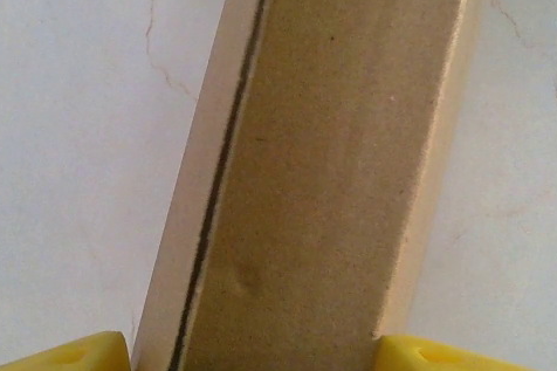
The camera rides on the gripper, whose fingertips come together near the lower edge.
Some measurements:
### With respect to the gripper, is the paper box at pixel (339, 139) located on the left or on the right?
right

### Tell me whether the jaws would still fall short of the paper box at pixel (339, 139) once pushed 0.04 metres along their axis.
no

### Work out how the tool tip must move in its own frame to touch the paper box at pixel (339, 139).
right: 0.017 metres, up: 0.040 metres, forward: 0.018 metres

